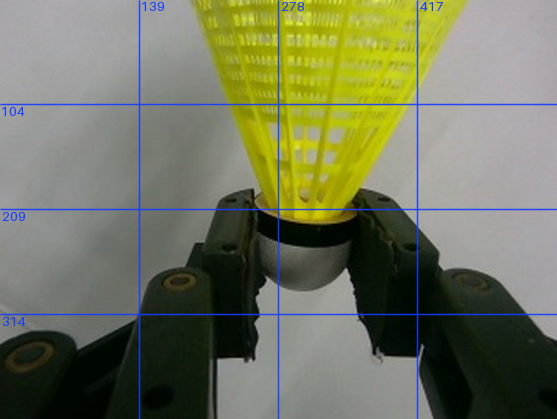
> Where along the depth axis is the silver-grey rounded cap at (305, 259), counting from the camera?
Looks like 8.5 cm.
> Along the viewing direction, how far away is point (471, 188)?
Around 19.9 cm.
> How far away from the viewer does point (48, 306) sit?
It's 17.1 cm away.
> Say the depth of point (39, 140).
Somewhere near 16.9 cm.
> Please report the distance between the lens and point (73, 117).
It's 17.1 cm away.
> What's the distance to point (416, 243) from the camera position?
I'd estimate 7.4 cm.
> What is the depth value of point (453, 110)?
Its depth is about 19.7 cm.
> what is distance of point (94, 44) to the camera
Approximately 17.1 cm.
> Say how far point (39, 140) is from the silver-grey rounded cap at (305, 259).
Looks like 14.9 cm.
